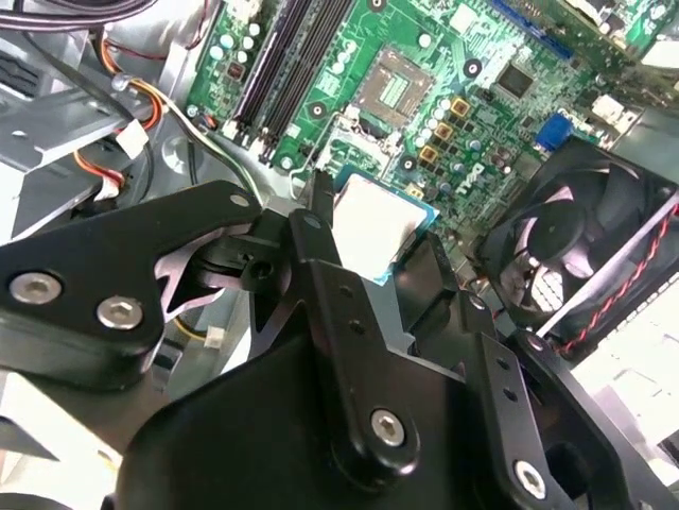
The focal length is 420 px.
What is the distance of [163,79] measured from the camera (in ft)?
0.92

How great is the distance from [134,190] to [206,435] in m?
0.30

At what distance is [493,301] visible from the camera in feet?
0.94

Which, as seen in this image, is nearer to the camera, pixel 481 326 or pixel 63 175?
pixel 481 326

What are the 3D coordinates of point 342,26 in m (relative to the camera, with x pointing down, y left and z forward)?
(-0.141, -0.002, 0.261)

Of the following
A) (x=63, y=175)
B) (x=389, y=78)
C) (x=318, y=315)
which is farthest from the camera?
(x=389, y=78)

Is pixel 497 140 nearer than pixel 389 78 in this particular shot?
No

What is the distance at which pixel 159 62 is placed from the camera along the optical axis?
28.3 centimetres

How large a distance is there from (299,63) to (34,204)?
172 mm

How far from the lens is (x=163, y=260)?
8.3 centimetres

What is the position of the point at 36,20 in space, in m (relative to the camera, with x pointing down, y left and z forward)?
(-0.108, 0.141, 0.195)

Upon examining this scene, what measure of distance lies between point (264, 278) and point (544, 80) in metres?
0.26

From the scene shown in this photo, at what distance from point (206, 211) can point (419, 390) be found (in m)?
0.06

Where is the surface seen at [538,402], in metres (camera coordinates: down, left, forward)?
(0.039, -0.052, 0.109)

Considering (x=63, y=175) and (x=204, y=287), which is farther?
(x=63, y=175)

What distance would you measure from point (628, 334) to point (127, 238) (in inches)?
7.84

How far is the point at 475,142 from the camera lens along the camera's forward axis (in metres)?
0.29

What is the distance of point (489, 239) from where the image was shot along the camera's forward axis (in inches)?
10.64

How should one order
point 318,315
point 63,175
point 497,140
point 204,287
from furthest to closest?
point 497,140, point 63,175, point 204,287, point 318,315

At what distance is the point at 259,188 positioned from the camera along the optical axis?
321 mm

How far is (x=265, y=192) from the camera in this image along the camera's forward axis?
1.059ft

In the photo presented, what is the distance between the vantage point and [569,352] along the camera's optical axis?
19.9 cm

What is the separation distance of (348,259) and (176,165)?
21.1 cm
